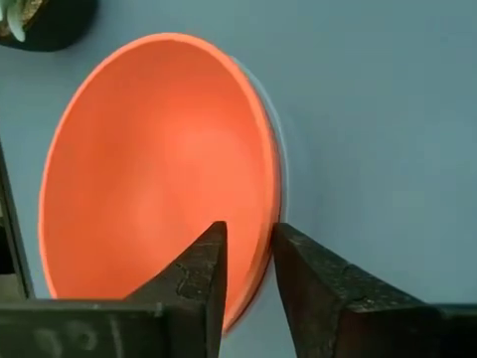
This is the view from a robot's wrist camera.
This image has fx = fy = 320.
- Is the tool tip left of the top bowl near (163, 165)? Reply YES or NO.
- NO
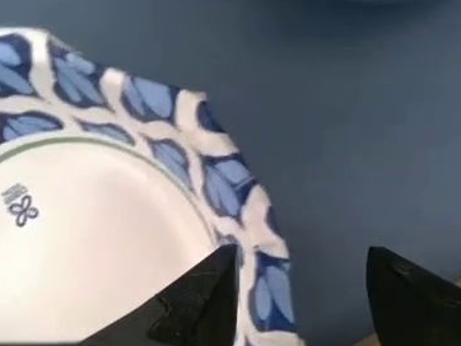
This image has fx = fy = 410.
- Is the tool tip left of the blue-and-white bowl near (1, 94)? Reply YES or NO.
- NO
